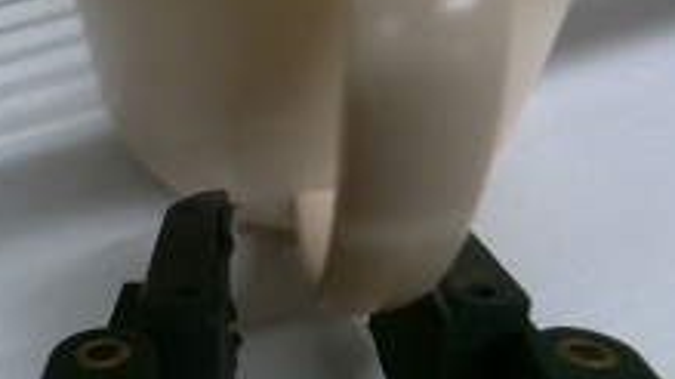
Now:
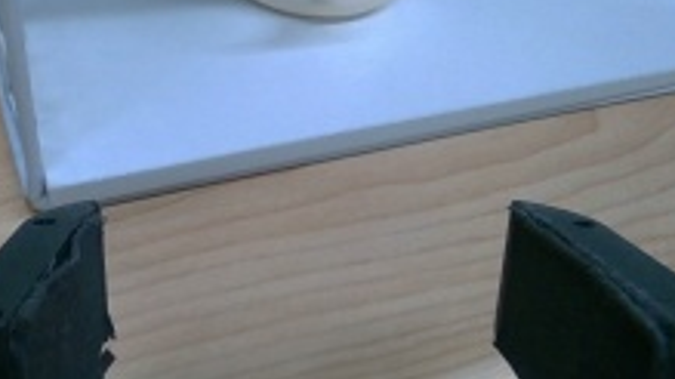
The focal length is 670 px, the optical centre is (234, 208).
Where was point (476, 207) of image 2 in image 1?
out of view
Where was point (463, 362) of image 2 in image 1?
out of view
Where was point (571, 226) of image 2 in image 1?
on the gripper
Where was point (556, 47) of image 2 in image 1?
out of view
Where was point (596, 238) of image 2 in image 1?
on the gripper
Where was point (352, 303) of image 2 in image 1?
out of view
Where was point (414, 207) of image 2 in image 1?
out of view
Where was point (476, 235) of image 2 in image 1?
out of view
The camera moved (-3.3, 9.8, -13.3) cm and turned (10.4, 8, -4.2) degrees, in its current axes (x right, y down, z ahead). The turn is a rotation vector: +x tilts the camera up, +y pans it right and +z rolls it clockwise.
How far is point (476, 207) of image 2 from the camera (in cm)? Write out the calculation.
Match in image 1: out of view, so can't triangulate
Estimated depth ≈ 22.8 cm
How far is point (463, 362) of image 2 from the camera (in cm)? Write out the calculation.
Match in image 1: out of view, so can't triangulate
Estimated depth ≈ 18.9 cm
